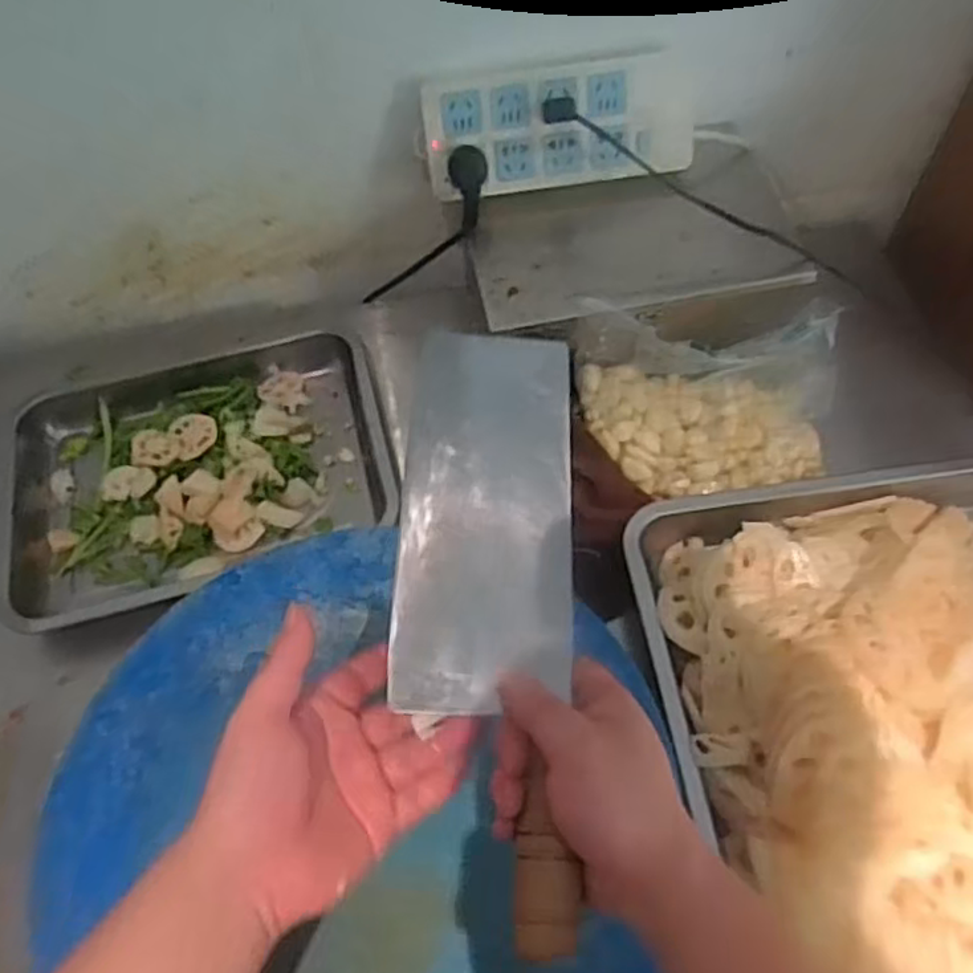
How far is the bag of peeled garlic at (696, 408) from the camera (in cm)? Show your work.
Edge pixels: (577, 399), (833, 399)
Actual size ≈ 20.6 cm
Size in pixels = 833 - 577 = 256 px
Focal length ≈ 830 px
Depth = focal length * actual size / size in pixels = 830 * 20.6 / 256 = 66.8 cm
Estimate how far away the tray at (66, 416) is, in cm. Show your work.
Edge pixels: (0, 538), (389, 441)
Actual size ≈ 37.5 cm
Size in pixels = sqrt((389 - 0)^2 + (538 - 441)^2) = 401 px
Depth = focal length * actual size / size in pixels = 830 * 37.5 / 401 = 77.6 cm
